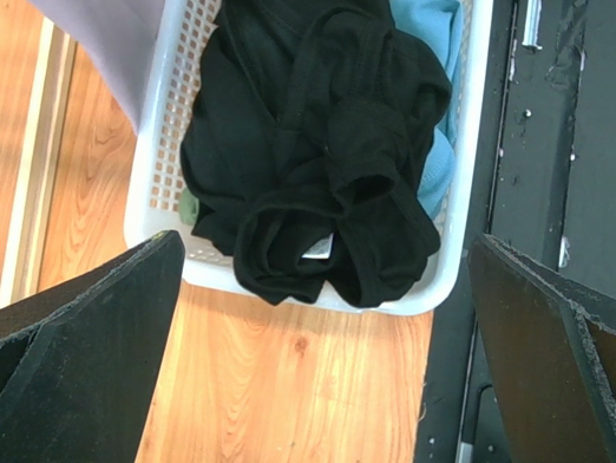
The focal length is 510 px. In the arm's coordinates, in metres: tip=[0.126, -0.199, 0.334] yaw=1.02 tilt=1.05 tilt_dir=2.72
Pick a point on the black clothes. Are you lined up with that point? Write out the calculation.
Black clothes: pixel (314, 122)
Where the gripper would land, going straight down: (388, 257)
Error right in the image ≈ -0.044 m
Error up in the image ≈ 0.085 m
Image right, in the arm's axes = (cos(yaw), sin(yaw)) = (cos(1.02), sin(1.02)) = (0.523, 0.852)
Image up, in the arm's axes = (-sin(yaw), cos(yaw)) = (-0.852, 0.523)
Move = error right × image right + error up × image up = -0.044 × (0.523, 0.852) + 0.085 × (-0.852, 0.523) = (-0.095, 0.007) m
New position = tip + move = (0.126, -0.199) + (-0.095, 0.007) = (0.031, -0.192) m
Distance to move = √((-0.095)² + 0.007²) = 0.095 m
Lined up (within 0.02 m)? 0.095 ≥ 0.02, so no
